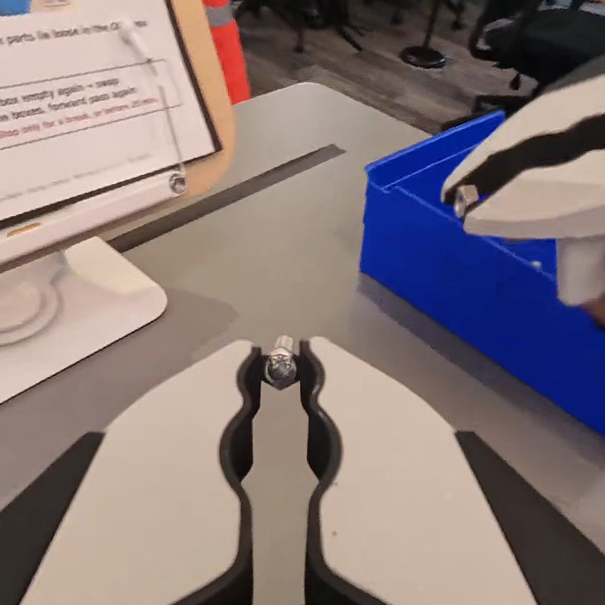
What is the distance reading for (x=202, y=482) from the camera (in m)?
0.080

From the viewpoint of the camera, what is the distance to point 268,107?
787mm

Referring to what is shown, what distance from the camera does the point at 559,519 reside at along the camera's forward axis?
75mm

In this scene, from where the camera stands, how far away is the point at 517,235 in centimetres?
18.5

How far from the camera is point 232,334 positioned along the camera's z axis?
445 millimetres

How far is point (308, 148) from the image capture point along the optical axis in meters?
0.706

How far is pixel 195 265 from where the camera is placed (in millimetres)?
507
